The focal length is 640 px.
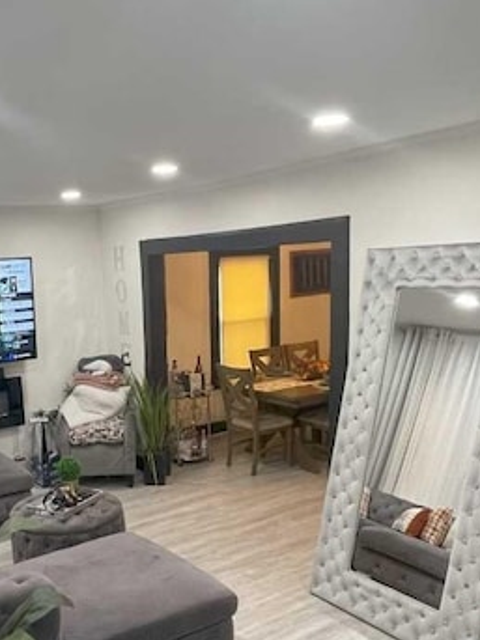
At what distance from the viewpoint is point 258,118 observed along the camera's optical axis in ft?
9.17

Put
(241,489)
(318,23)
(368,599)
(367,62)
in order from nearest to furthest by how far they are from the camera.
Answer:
1. (318,23)
2. (367,62)
3. (368,599)
4. (241,489)

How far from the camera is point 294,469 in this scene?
5704mm

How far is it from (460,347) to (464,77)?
56.5 inches

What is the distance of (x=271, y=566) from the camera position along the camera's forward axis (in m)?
3.85

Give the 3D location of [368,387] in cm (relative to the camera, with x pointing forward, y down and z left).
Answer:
(365, 40, -65)

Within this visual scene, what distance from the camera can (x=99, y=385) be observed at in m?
5.37

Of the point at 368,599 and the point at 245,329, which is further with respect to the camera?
the point at 245,329

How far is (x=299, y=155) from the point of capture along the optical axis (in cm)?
388

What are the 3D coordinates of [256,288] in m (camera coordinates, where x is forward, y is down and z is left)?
(6.89, -0.26, -0.10)

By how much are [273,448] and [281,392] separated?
78 centimetres

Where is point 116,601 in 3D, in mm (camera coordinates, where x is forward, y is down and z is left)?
(2530, 1205, 522)

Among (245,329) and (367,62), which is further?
(245,329)

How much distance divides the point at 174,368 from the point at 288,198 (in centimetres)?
229

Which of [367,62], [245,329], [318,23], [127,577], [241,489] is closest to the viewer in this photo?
[318,23]

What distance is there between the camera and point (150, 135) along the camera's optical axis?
2913mm

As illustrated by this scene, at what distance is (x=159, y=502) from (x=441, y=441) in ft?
7.45

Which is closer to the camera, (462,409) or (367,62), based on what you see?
(367,62)

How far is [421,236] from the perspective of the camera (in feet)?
12.0

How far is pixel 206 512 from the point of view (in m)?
4.68

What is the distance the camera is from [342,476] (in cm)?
363

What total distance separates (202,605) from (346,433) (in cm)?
140

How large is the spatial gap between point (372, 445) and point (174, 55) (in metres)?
2.36
